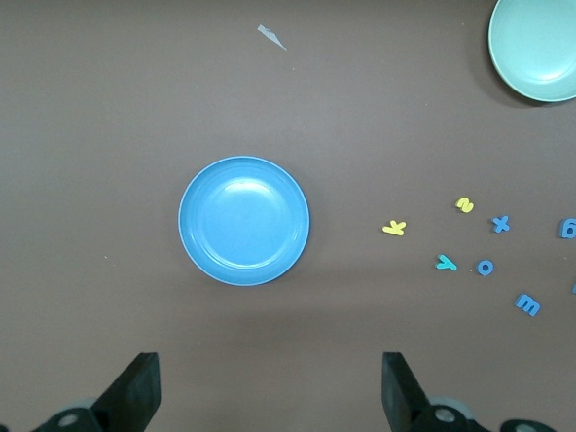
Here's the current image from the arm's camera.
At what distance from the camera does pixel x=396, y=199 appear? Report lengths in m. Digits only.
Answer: 0.593
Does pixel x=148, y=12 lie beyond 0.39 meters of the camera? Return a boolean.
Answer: true
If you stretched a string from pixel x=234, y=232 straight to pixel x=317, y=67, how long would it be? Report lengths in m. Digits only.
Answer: 0.284
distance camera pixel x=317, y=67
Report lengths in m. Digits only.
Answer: 0.579
